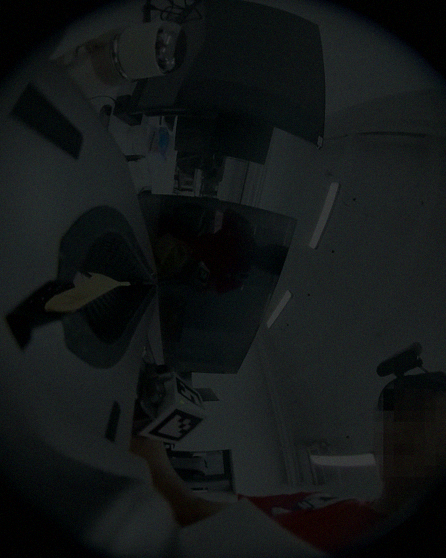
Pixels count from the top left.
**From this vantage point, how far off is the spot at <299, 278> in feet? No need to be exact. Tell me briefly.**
10 feet from the camera.

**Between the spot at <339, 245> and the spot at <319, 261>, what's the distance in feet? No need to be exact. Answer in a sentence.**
I get 2 feet.

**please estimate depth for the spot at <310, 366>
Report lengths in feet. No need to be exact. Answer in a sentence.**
It's roughly 7 feet from the lens.

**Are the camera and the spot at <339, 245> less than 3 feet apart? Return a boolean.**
false

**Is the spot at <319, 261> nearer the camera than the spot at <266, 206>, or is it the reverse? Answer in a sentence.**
That would be the spot at <319, 261>.

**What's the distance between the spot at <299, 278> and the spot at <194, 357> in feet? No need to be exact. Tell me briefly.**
Approximately 11 feet.

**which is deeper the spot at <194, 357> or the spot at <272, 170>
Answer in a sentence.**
That's the spot at <272, 170>.

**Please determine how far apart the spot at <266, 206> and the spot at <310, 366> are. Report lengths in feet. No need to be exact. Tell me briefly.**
Estimated: 13 feet.

